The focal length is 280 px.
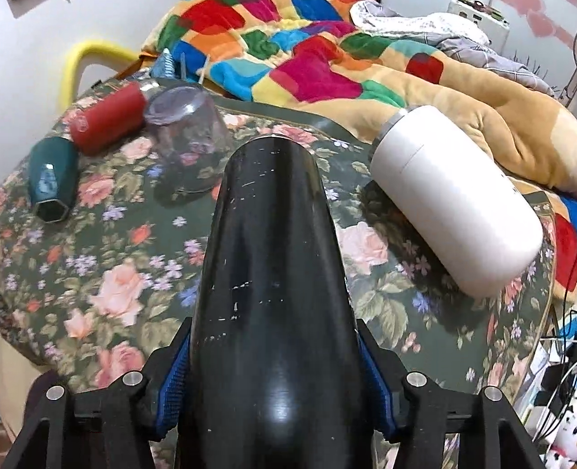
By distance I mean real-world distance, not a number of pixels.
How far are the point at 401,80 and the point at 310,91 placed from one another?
20.3 centimetres

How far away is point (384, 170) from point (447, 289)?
0.106 m

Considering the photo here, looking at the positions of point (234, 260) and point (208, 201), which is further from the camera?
point (208, 201)

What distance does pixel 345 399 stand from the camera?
6.4cm

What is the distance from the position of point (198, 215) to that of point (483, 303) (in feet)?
0.847

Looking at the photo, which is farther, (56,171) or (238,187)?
(56,171)

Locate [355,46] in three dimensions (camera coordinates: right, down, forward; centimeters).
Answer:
(16.7, -45.4, 55.0)

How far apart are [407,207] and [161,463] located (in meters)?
0.268

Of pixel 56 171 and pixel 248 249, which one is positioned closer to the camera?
pixel 248 249

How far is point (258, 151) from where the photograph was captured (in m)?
0.141

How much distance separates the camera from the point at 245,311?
75 mm

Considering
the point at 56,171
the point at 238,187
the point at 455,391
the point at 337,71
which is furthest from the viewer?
the point at 337,71

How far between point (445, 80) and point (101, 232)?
2.166ft

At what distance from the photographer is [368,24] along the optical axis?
63.8cm

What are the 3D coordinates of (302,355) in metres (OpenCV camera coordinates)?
(0.004, 0.031, 0.068)

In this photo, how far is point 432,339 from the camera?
17.9 cm

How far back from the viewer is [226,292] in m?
0.081

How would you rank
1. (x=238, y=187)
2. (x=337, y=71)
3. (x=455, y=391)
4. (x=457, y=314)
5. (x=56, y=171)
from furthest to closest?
1. (x=337, y=71)
2. (x=56, y=171)
3. (x=457, y=314)
4. (x=238, y=187)
5. (x=455, y=391)

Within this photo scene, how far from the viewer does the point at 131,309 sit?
0.197 metres

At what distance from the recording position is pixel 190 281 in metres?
0.208

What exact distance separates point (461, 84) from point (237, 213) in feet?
1.945

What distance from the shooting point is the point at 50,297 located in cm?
20.3

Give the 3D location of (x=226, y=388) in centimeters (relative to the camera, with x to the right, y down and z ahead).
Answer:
(-1.6, 4.0, 6.3)
